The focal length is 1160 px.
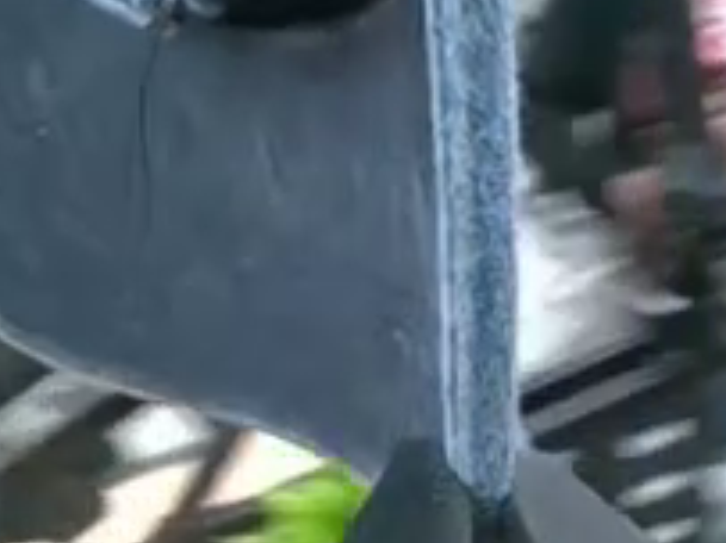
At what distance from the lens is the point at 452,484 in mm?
96

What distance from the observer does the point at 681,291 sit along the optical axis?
2.910 ft

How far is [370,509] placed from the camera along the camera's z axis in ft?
0.299

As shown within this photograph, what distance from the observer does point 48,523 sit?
12.45 inches

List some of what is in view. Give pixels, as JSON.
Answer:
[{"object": "denim hat", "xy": [448, 448]}]

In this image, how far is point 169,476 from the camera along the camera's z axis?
0.718 metres

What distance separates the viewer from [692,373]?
88.3 centimetres

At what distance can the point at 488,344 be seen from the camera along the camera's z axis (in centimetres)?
9.6

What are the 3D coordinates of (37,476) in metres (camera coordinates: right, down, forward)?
(-0.087, 0.055, 0.306)

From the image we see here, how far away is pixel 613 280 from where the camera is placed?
101.7 cm
